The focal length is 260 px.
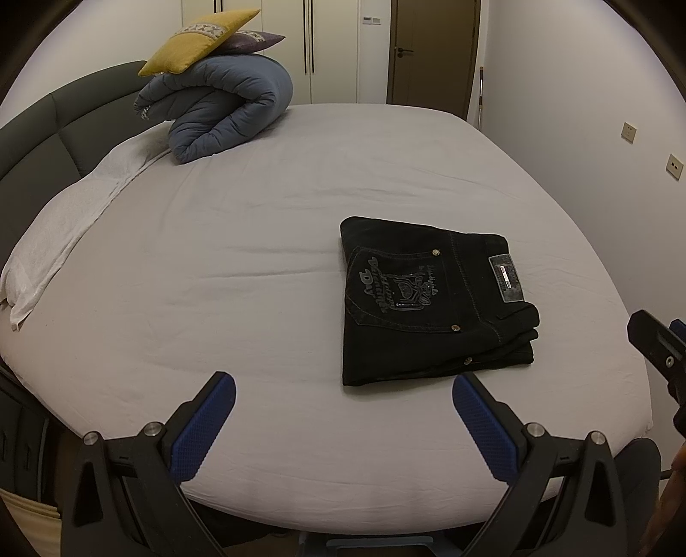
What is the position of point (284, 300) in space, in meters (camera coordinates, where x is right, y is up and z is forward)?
(-0.073, -0.007, 0.348)

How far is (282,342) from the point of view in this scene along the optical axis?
308 mm

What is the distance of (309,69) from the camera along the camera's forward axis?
7.269 feet

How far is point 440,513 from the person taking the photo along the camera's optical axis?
17.3 cm

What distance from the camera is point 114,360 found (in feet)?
0.911

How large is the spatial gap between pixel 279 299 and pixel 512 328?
299mm

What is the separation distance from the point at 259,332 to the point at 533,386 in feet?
1.128

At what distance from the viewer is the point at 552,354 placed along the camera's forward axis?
0.884 ft

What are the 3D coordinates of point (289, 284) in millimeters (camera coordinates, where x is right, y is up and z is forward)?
(-70, 14, 367)

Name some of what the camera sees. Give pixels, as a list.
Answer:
- rolled blue duvet (222, 111)
- white towel (64, 232)
- grey bed sheet (240, 240)
- dark headboard (56, 119)
- yellow cushion (201, 35)

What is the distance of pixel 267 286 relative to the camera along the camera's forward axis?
0.365 metres

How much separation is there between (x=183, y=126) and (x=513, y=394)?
1144 millimetres

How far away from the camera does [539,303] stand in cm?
32.9

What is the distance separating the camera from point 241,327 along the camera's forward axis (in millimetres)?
322

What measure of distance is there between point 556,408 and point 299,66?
3.426 metres
